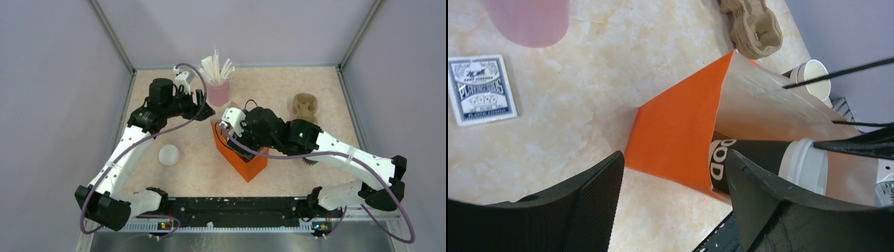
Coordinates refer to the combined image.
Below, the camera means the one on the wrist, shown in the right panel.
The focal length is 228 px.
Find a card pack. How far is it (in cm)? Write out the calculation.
Position in the image: (482, 89)
Opposite edges: (475, 56), (486, 122)
Apparent size = sqrt((486 - 475)^2 + (122 - 56)^2) = 67 px
Real size ≈ 9.0 cm
Distance from the camera = focal length * real size / apparent size = 228 * 9.0 / 67 = 30.6 cm
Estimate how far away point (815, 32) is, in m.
0.69
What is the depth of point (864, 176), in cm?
23.7
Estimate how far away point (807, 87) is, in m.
0.46
